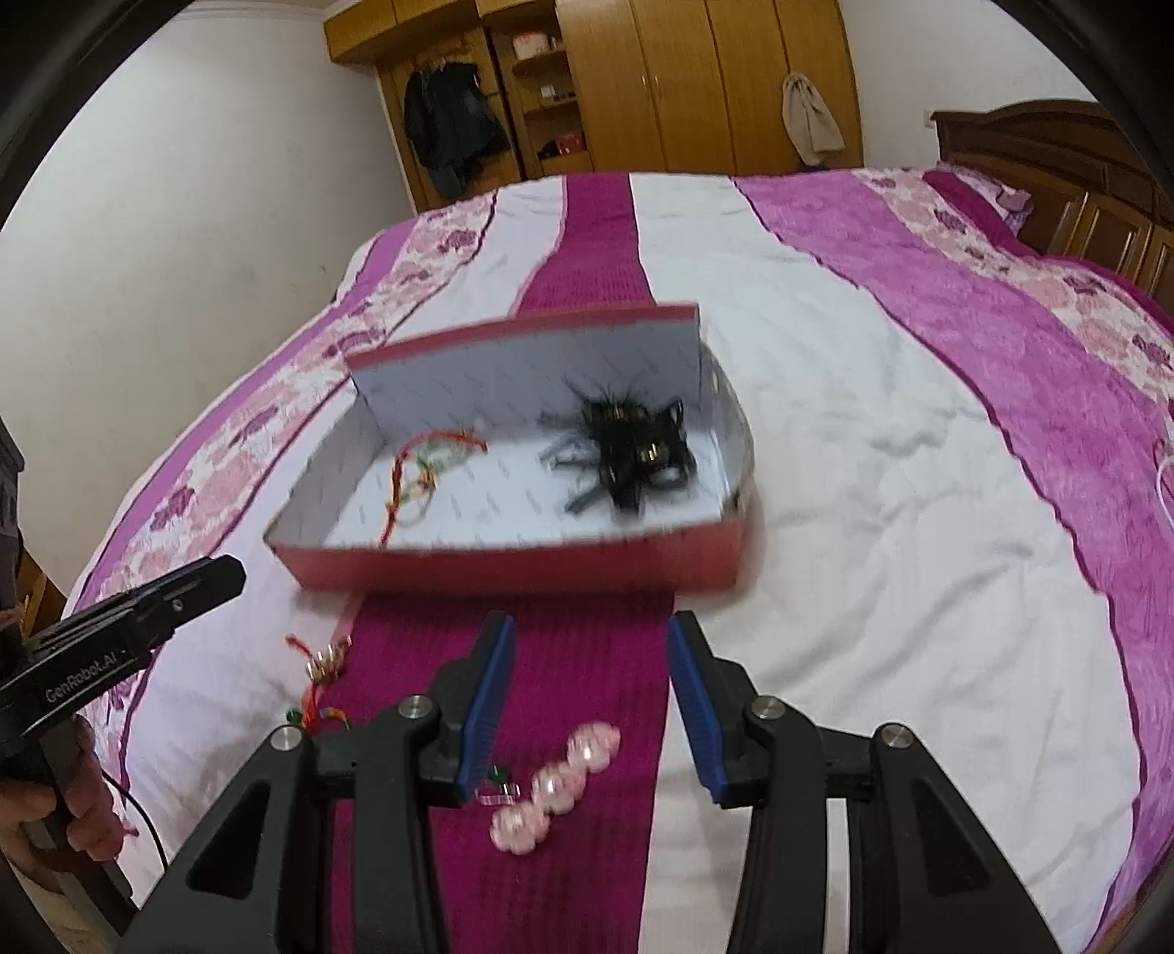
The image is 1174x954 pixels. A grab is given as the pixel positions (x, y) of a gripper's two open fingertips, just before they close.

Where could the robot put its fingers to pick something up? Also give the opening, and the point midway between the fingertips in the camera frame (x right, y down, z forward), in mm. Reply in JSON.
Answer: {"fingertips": [[572, 457], [701, 442]], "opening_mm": 81, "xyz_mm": [30, -37, 272]}

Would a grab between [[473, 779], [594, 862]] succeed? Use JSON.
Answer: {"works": true}

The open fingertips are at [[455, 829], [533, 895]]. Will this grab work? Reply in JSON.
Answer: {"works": false, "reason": "slips"}

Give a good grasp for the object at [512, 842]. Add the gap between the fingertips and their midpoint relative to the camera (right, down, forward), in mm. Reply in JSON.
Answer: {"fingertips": [[487, 791], [581, 845]], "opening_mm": 44, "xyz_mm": [-21, 118, 142]}

